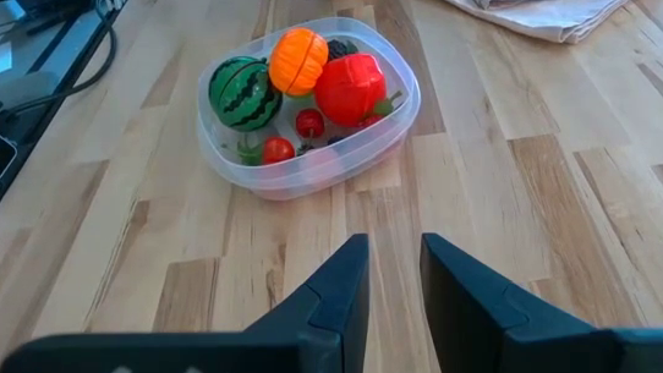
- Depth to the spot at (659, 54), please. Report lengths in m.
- About 0.324 meters from the camera.
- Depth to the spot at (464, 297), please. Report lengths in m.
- About 0.070 meters from the camera.
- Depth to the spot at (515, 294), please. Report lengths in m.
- About 0.068 meters from the camera.
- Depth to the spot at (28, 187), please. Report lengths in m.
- About 0.372 meters from the camera.
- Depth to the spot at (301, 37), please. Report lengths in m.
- About 0.297 meters from the camera.
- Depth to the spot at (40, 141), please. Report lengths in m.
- About 0.414 meters from the camera.
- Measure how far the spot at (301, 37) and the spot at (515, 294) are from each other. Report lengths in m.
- Somewhere around 0.269 meters.
